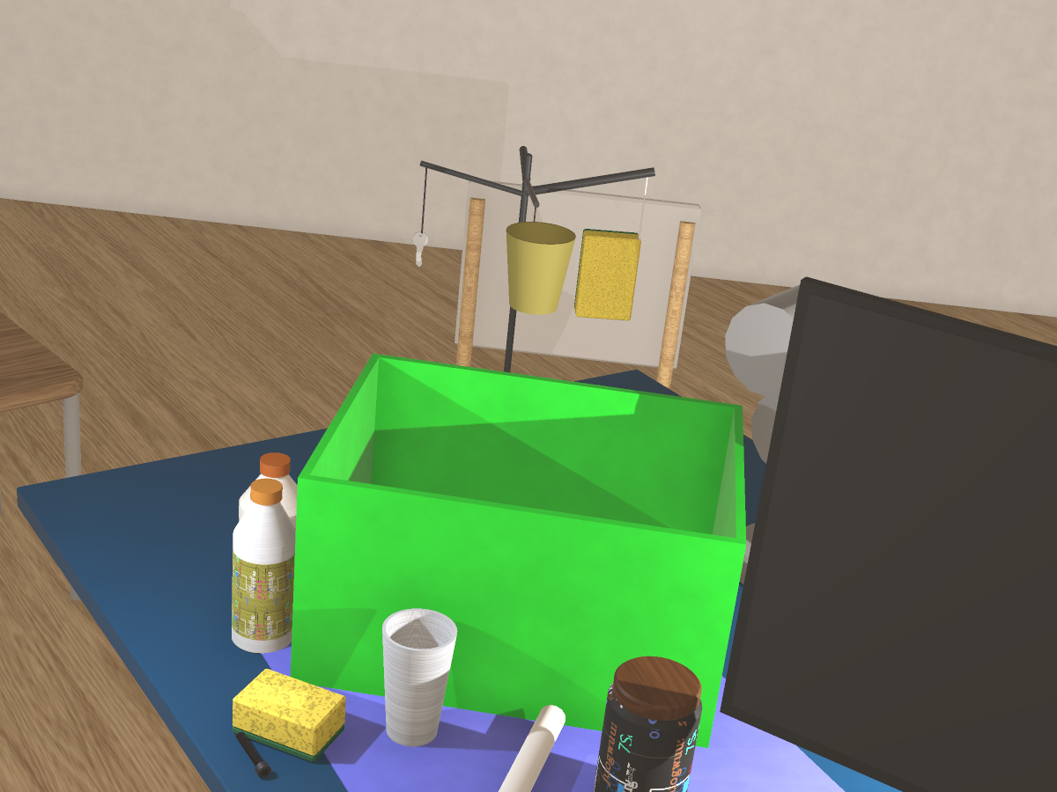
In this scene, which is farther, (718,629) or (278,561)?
(278,561)

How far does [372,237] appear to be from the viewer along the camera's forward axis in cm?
485.8

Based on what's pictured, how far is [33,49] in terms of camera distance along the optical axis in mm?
4664

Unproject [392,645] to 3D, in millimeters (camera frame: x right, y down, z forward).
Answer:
(-119, 218, 1253)

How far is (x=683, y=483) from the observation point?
155.8 cm

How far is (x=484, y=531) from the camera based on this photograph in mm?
1277

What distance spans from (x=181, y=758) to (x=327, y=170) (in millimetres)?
2761

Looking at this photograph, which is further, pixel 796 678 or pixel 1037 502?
pixel 796 678

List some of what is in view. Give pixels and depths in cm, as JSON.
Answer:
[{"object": "cup", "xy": [416, 672], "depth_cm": 125.6}, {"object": "bolt", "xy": [254, 756], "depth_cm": 125.3}]

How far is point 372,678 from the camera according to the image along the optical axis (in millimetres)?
1355

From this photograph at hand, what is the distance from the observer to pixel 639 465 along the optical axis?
1555 mm

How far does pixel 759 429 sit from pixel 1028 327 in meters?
3.46

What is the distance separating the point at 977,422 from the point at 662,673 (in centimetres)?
36.7

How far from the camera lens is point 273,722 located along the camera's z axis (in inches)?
49.85

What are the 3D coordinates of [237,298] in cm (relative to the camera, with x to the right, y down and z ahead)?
(-86.1, -28.8, 425.0)

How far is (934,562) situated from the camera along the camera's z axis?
1033mm

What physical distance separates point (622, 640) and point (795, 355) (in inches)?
14.93
